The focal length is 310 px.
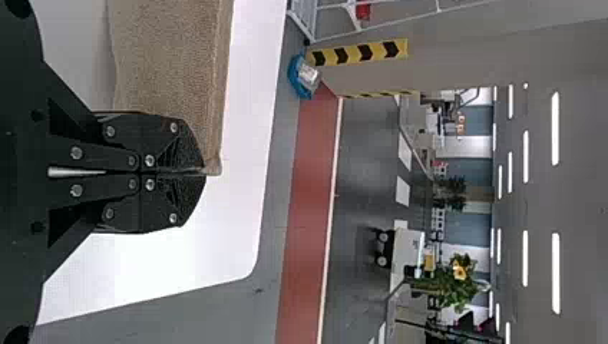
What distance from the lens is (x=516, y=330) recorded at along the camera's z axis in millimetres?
7585

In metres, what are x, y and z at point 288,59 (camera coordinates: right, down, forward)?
(-0.145, -0.818, 2.283)

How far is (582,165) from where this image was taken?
4201 mm

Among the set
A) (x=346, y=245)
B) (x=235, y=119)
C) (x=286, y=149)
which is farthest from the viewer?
(x=346, y=245)

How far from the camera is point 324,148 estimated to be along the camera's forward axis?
2.966 meters

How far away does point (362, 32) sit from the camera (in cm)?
228.7

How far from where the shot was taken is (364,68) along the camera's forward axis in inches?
98.48

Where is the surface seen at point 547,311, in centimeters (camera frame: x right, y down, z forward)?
(419.3, 248.4, 542.6)

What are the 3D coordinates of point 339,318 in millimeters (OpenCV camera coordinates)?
(346, 1683, 3518)

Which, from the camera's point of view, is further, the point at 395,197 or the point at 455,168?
the point at 455,168

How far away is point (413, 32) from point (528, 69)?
916 mm

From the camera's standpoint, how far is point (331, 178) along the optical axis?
10.339 ft

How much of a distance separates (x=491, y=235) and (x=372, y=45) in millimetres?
13910

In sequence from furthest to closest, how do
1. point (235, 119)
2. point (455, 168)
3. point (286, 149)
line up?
point (455, 168)
point (286, 149)
point (235, 119)

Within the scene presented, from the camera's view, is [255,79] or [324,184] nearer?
[255,79]

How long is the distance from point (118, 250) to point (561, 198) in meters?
6.360

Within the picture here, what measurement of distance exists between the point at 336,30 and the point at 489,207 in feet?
45.409

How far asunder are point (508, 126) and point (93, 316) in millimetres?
11787

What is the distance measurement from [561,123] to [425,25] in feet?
15.092

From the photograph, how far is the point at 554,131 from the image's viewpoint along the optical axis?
538.9 centimetres

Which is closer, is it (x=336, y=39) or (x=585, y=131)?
(x=336, y=39)

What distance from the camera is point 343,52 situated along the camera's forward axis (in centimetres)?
237.5

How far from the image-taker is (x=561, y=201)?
4.997 m
